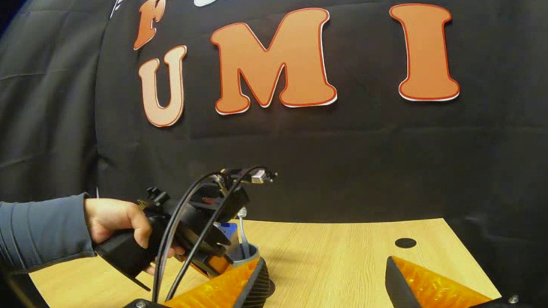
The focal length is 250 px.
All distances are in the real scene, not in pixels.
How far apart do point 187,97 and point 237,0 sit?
39.1cm

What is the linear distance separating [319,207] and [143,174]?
77.7 cm

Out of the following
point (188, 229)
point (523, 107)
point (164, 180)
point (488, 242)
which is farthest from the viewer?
point (164, 180)

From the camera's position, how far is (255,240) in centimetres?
62.5

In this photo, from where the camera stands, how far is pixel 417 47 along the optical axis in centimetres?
42.7

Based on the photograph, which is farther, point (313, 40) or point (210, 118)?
point (210, 118)

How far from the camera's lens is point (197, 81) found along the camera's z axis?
0.709 m

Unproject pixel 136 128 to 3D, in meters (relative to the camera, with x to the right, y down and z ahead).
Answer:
(-0.598, -0.122, 0.898)

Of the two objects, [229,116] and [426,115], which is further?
[229,116]

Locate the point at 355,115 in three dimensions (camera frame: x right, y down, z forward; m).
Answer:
(0.192, -0.107, 0.540)

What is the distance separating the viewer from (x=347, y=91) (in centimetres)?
53.0

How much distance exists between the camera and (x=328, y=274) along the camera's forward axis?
0.413m

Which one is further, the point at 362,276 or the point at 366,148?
the point at 366,148

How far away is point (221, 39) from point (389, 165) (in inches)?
24.67

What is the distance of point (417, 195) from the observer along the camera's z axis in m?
0.531

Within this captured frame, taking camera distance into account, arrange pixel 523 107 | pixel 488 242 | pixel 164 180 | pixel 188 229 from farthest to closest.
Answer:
pixel 164 180
pixel 488 242
pixel 523 107
pixel 188 229

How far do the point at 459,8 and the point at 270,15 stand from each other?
50.5cm

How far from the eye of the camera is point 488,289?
218 mm

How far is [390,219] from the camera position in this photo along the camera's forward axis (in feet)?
1.898

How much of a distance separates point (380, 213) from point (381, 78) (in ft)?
1.322

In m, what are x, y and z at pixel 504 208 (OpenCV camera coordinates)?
(0.614, 0.173, 0.407)

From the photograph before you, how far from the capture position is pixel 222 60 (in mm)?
647

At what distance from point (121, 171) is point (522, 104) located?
1563 millimetres
